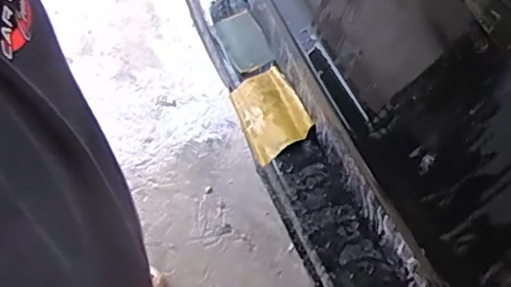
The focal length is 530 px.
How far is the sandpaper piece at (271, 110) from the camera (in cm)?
80.9
